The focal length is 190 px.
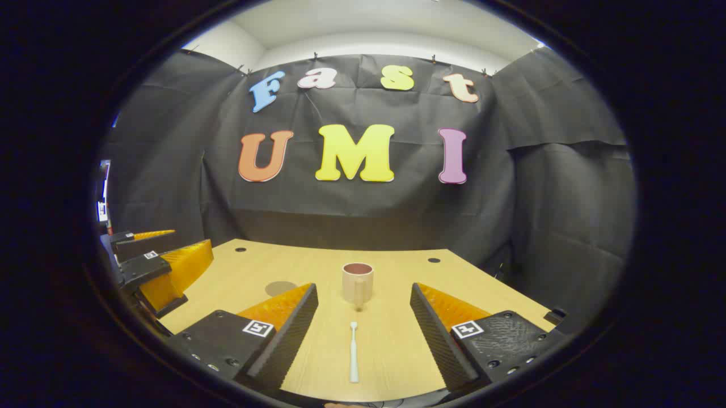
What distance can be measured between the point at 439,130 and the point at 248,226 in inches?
43.83

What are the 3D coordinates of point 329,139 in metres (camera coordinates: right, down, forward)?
(-0.172, -0.383, 0.797)

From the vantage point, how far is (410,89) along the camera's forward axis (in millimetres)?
780

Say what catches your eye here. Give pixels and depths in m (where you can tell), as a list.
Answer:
- cup (357, 283): 0.362 m
- toothbrush (353, 351)

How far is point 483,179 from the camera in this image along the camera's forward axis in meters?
0.747

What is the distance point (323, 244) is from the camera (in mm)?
809

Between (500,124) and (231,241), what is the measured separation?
5.316ft

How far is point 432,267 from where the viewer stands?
60.2 centimetres

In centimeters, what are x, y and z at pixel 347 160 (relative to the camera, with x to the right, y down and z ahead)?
(-8.2, -25.4, 79.8)

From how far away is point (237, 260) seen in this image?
53.5cm

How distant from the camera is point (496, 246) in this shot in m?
0.769

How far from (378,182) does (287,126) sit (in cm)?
58.4

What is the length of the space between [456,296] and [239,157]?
46.98 inches

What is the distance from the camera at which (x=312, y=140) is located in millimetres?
804

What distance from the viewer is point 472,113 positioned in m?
0.734
